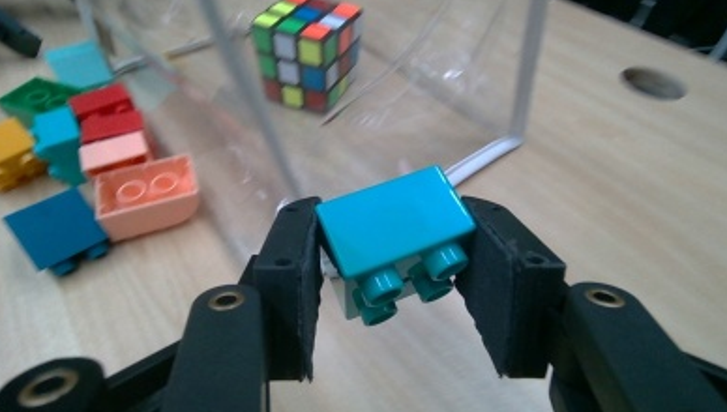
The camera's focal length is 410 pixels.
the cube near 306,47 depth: 24.9 centimetres
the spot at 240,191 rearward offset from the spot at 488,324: 15.6 centimetres
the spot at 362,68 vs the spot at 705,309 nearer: the spot at 705,309
